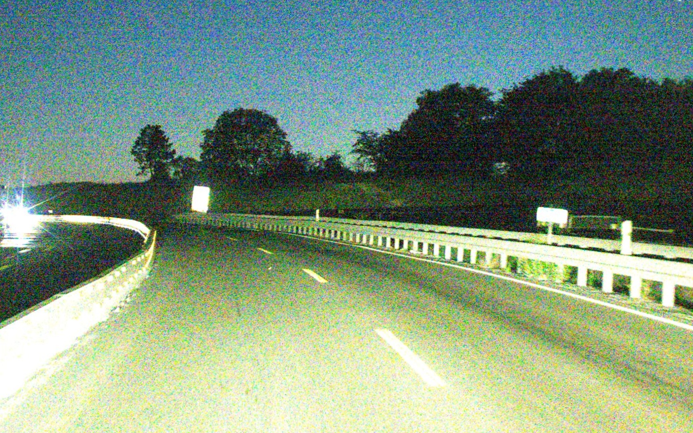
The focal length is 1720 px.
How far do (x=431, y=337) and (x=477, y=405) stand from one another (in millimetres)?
6208

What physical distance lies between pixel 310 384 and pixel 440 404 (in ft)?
5.13

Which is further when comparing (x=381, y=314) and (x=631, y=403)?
(x=381, y=314)

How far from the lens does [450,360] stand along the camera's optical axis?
52.9 ft

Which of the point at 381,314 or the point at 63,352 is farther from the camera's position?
the point at 381,314

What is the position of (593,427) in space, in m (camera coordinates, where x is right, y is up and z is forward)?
(1.64, -1.39, 11.50)

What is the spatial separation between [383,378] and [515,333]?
5.34 m

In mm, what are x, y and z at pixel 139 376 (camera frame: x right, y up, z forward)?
(-1728, -1332, 14385)

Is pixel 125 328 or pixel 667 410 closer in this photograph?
pixel 667 410

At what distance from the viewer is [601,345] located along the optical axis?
59.2 ft

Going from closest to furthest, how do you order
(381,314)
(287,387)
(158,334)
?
(287,387)
(158,334)
(381,314)

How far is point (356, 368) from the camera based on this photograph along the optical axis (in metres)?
15.3

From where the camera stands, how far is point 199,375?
14.5 m

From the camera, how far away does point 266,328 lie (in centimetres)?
1967

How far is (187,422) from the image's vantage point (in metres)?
11.7

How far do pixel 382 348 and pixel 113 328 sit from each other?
12.1 feet

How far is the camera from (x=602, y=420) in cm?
1201

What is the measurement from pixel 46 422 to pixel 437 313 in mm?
11707

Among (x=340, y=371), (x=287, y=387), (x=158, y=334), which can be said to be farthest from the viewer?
(x=158, y=334)

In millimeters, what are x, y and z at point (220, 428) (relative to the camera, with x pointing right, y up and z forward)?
(-831, -1386, 11328)

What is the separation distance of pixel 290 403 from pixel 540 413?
183 centimetres

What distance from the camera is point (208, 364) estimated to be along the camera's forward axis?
15.5m

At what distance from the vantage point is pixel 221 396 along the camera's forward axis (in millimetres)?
13111
